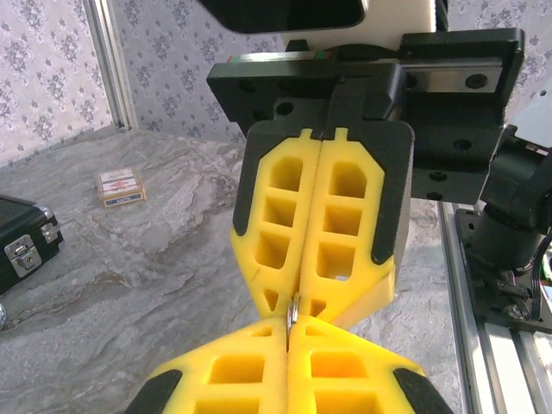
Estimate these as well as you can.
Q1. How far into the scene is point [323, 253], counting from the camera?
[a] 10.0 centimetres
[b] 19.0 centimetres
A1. [a] 10.0 centimetres

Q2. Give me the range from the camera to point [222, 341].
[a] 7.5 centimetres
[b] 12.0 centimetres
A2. [a] 7.5 centimetres

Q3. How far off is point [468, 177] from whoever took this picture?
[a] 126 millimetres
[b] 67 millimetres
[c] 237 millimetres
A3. [a] 126 millimetres

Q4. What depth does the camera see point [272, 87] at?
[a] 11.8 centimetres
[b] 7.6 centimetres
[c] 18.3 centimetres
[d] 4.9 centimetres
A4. [a] 11.8 centimetres

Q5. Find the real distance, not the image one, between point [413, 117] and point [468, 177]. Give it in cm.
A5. 3.2 centimetres

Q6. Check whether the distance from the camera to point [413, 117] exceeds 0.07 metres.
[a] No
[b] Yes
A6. [b] Yes

